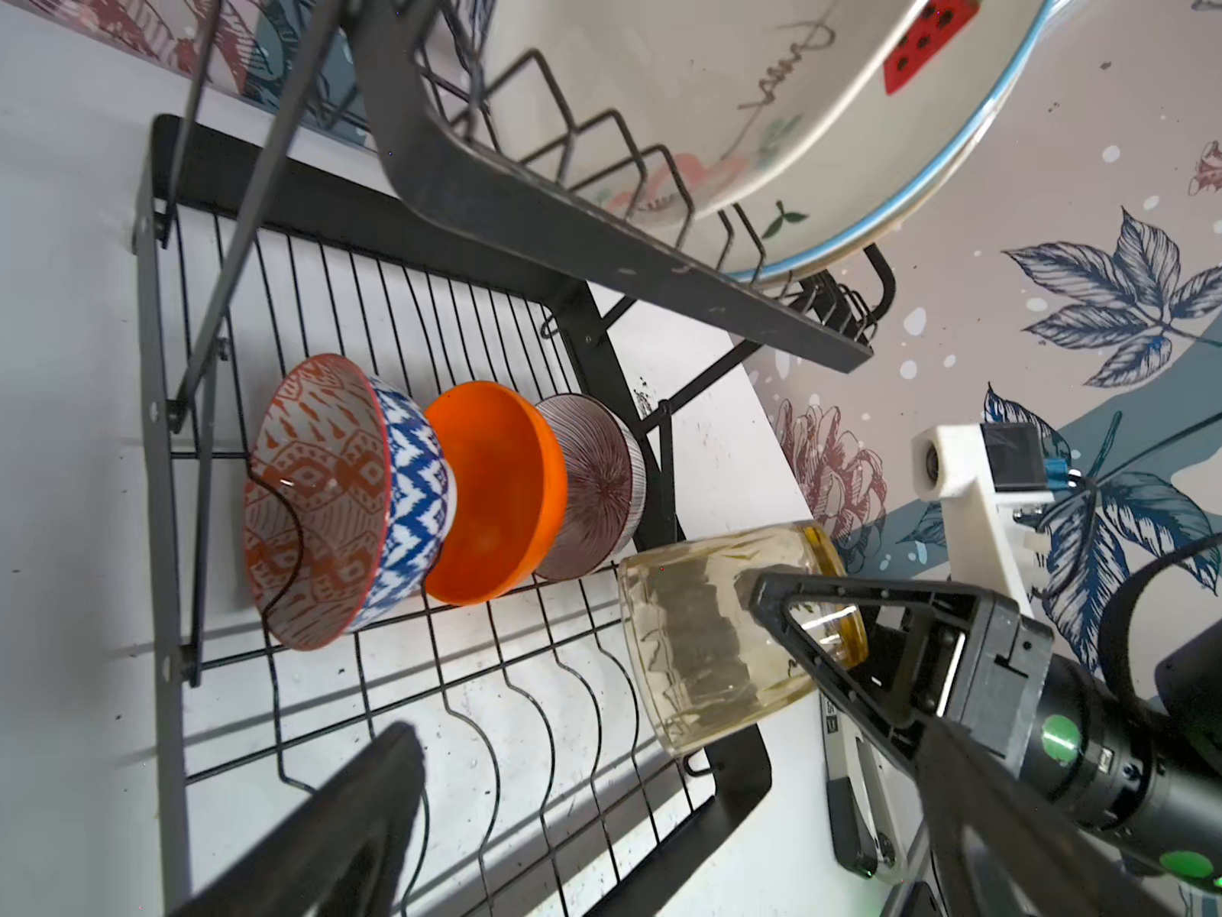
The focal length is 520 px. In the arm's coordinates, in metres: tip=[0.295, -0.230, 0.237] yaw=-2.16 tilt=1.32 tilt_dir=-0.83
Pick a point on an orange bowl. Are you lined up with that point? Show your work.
Orange bowl: at (499, 447)
Where the gripper would land if it went straight down: (290, 878)
Gap right in the image ≈ 0.006 m
Gap up in the image ≈ 0.176 m
Image right, in the arm's axes = (cos(yaw), sin(yaw)) = (cos(-2.16), sin(-2.16)) = (-0.556, -0.831)
Image up, in the arm's axes = (-sin(yaw), cos(yaw)) = (0.831, -0.556)
Move = gap right × image right + gap up × image up = 0.006 × (-0.556, -0.831) + 0.176 × (0.831, -0.556) = (0.143, -0.103) m
Target = tip + move = (0.295, -0.230) + (0.143, -0.103) = (0.438, -0.333) m
Distance to move = √(0.143² + (-0.103)²) = 0.176 m
Lined up (within 0.02 m)? 0.176 ≥ 0.02, so no
